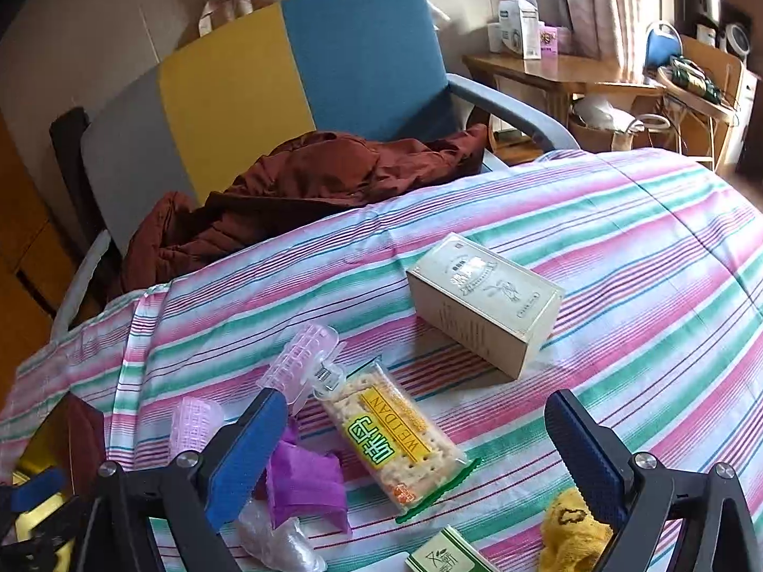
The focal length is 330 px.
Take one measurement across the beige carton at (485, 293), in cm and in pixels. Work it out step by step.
Physical size ≈ 7.0 cm
Edges: (454, 340), (509, 260)
Apparent size = √((509 − 454)² + (340 − 260)²) = 97 px
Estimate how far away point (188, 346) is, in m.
0.272
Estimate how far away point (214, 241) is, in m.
0.417
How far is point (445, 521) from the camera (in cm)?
16.0
